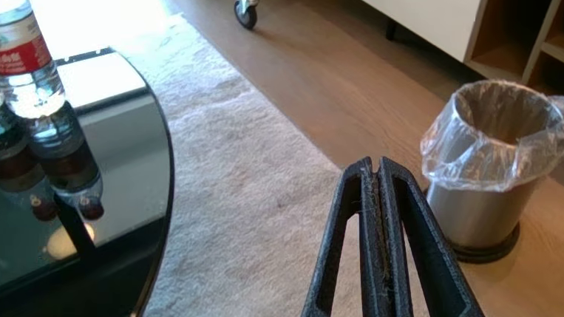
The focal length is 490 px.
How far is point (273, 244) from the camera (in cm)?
100.1
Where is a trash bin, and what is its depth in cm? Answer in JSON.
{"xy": [472, 140], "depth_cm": 79.4}
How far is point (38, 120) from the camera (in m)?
0.534
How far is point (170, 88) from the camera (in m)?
1.343
